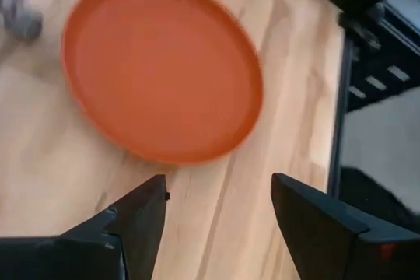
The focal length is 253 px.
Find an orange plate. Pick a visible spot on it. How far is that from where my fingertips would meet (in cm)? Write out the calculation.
Where the fingertips would meet: pixel (218, 186), depth: about 11.0 cm
Orange plate: pixel (163, 78), depth: about 26.6 cm
Ahead = object depth - fingertip depth = 26.6 - 11.0 = 15.6 cm
Right of the fingertips: about -4.4 cm
Down from the fingertips: about -8.7 cm
Total distance = sqrt(ahead^2 + right^2 + down^2) = sqrt(15.6^2 + (-4.4)^2 + (-8.7)^2) = 18.4 cm
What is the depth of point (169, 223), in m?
0.235
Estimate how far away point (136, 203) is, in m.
0.076
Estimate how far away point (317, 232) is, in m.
0.070
